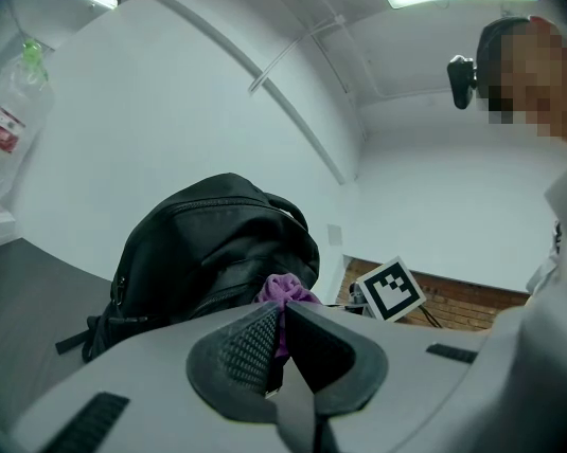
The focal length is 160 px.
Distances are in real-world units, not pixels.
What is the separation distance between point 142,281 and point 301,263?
0.842 ft

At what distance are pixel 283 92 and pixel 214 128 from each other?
0.60 metres

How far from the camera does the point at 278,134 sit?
3.259 feet

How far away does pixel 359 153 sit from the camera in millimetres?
1792

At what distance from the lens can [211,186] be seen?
184 millimetres

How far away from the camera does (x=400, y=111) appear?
1395mm

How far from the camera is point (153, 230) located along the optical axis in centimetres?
15.1

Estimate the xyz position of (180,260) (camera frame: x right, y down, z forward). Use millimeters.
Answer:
(-103, 35, 143)

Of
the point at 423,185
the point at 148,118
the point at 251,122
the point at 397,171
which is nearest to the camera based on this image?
the point at 148,118

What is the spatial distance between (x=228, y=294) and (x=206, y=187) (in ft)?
0.42

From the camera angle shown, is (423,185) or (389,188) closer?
(423,185)

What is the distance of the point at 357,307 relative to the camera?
173 mm

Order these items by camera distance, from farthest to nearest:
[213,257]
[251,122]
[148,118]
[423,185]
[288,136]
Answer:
[423,185] > [288,136] > [251,122] > [148,118] > [213,257]

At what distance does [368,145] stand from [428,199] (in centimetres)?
106.8

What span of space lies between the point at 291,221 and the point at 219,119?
820 mm

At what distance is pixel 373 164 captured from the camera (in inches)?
66.31

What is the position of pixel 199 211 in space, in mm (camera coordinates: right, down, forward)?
(-87, -16, 155)

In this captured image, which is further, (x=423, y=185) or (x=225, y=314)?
(x=423, y=185)

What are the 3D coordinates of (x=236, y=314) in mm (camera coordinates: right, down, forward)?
(-27, 51, 83)

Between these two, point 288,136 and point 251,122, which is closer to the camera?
point 251,122

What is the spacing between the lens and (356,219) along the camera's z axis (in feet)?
5.20

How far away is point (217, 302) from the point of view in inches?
5.58

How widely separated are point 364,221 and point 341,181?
18.89 inches
